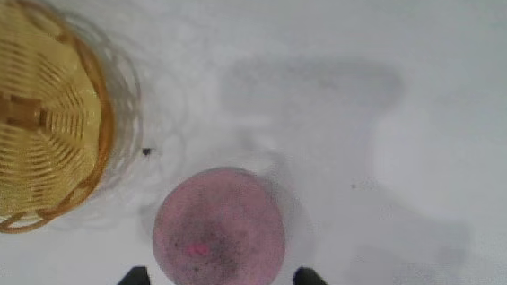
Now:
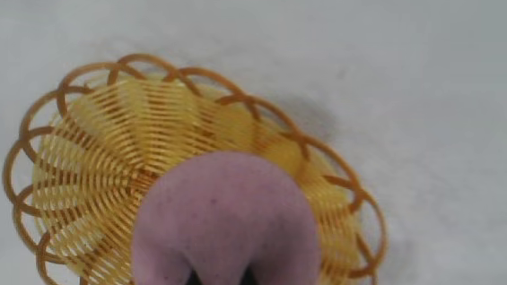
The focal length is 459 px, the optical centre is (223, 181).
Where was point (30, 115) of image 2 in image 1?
out of view
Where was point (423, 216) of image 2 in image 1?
[193, 69]
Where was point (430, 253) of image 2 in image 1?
[205, 104]
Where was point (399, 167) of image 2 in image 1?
[162, 25]
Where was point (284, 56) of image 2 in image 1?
out of view
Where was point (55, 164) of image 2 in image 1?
out of view
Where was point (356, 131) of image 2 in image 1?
out of view
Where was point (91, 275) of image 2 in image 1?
out of view
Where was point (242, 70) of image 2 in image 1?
out of view
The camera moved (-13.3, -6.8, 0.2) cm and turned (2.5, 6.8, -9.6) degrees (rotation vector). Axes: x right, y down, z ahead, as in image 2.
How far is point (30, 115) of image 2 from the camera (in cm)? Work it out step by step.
Same point in image 1: out of view, so can't triangulate
Estimated depth ≈ 20.4 cm
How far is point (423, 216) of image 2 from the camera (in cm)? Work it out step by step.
Same point in image 1: (193, 69)
Lens distortion: small
With the camera's turn undone = (193, 69) rotated by (-2.5, -6.8, 9.6) degrees = (156, 81)
Disparity in x = 156 - 423 = -267 px
Pixels from centre = 156 - 223 = -67 px
Depth = (focal length · move right - pixels from centre · move ahead) / disparity = (459 · (-13.3) - (-67) · 0.2) / (-267) = (-6104.7 - (-13.4)) / (-267) = -6091.3 / (-267) = 22.8 cm
